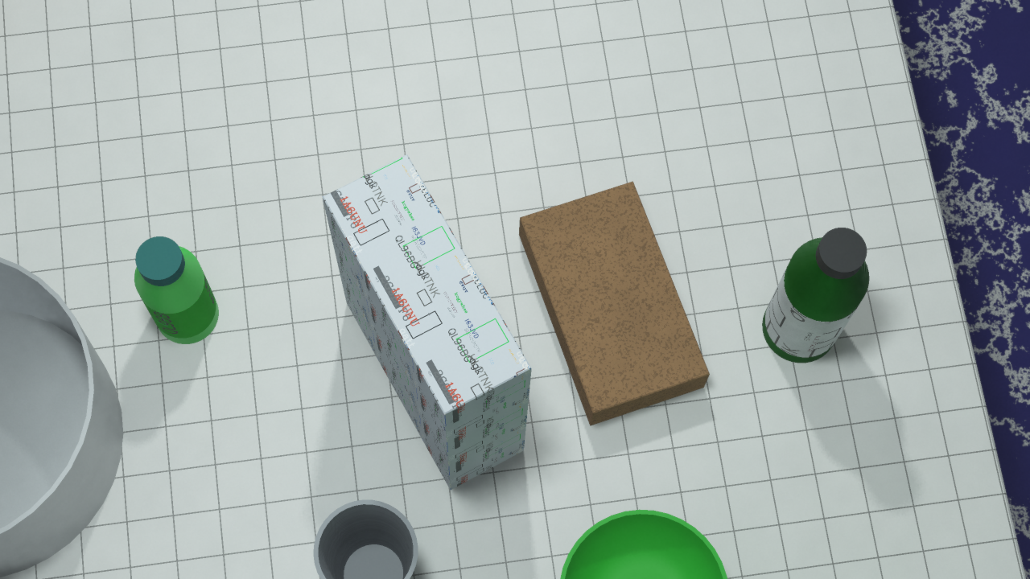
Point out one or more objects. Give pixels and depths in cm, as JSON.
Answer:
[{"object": "box", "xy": [430, 321], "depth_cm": 106.3}]

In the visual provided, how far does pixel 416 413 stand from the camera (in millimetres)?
1201

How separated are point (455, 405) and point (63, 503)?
0.932ft

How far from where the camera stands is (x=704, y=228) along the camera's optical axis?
4.290ft

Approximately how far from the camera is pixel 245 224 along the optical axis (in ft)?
4.273

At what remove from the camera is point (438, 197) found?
4.303ft

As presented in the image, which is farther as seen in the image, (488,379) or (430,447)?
(430,447)

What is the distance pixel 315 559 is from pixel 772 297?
36.2 centimetres

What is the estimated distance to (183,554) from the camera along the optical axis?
1226 millimetres

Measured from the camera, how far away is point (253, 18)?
135.5 centimetres

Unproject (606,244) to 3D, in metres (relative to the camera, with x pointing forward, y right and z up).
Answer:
(1.264, 0.064, 0.031)

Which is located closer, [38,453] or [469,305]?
[469,305]

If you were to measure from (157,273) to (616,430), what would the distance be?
335 mm

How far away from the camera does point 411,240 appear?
42.46 inches

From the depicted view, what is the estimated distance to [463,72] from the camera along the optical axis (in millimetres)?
1344

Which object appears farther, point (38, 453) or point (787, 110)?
point (787, 110)

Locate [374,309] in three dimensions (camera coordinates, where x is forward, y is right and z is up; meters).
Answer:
(1.123, -0.087, -0.012)

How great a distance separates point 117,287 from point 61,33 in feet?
0.682
